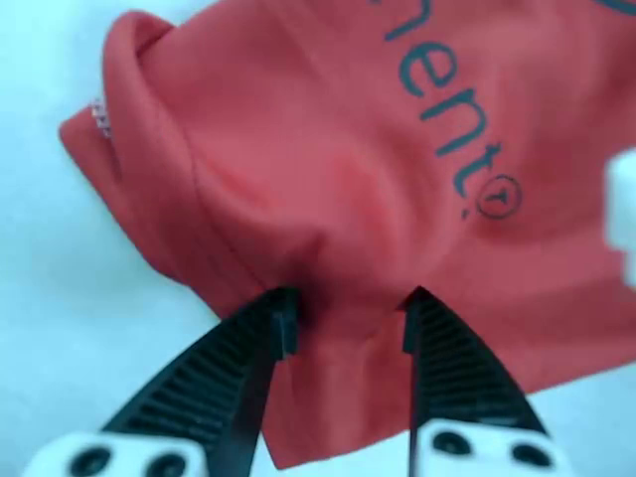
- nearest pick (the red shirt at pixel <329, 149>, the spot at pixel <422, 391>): spot at pixel <422, 391>
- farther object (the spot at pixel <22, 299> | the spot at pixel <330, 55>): spot at pixel <22, 299>
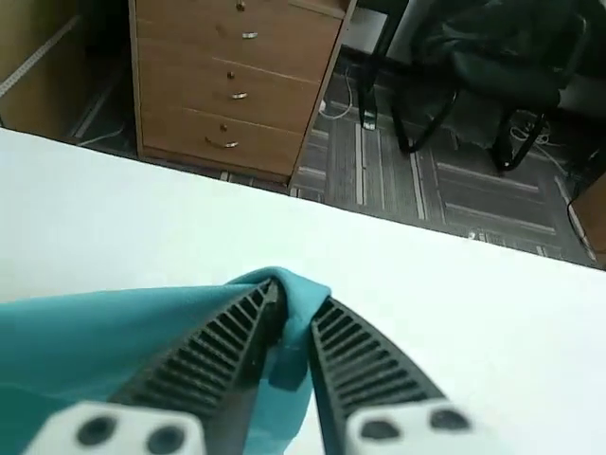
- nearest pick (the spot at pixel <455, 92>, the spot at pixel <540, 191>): spot at pixel <455, 92>
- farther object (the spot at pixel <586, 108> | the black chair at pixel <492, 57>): spot at pixel <586, 108>
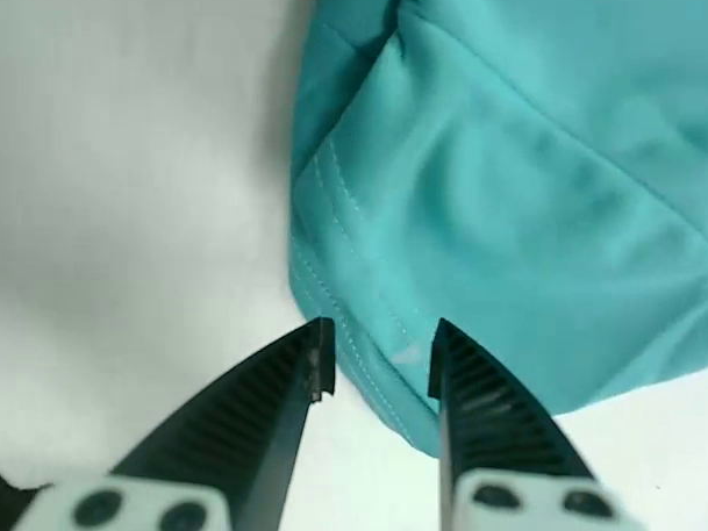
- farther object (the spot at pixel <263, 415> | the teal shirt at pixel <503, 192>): teal shirt at pixel <503, 192>
